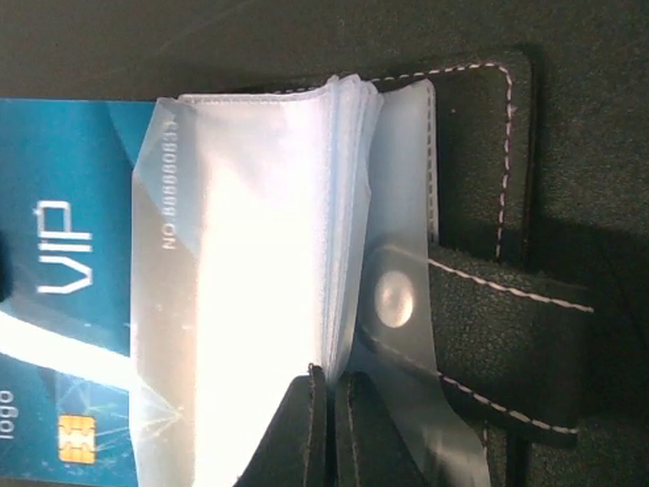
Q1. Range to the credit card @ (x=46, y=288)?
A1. About 11.2 cm.

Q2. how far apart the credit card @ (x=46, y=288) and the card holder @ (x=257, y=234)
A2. About 5.1 cm.

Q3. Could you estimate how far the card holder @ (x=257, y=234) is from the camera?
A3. About 10.0 cm.

